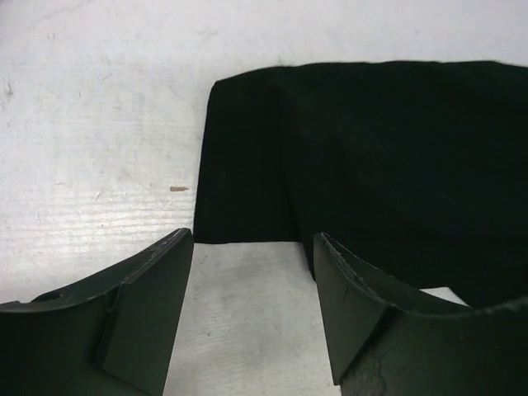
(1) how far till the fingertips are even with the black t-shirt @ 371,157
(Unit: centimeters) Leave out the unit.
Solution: 11.0
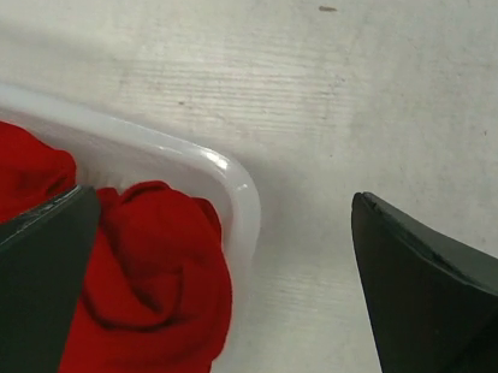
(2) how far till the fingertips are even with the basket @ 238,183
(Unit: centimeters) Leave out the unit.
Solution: 5.7
